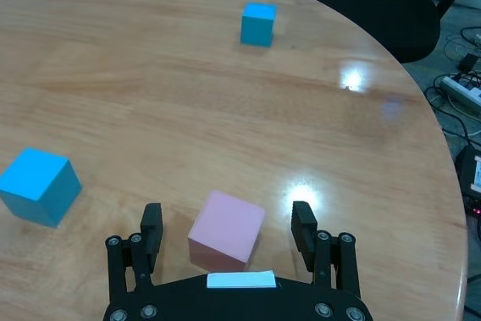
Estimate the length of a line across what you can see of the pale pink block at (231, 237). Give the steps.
Actual size: about 3.1 cm
Edge pixels: (194, 223), (255, 246)
Size in the image = sqrt((255 - 194)^2 + (246 - 223)^2) = 65 px
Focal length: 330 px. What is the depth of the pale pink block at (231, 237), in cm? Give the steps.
Distance from the camera = focal length * actual size / size in the image = 330 * 3.1 / 65 = 15.7 cm
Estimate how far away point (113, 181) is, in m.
0.217
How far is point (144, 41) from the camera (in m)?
0.337
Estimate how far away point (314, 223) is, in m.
0.156
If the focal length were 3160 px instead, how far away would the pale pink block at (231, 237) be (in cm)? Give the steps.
Distance from the camera = focal length * actual size / size in the image = 3160 * 3.1 / 65 = 150.7 cm
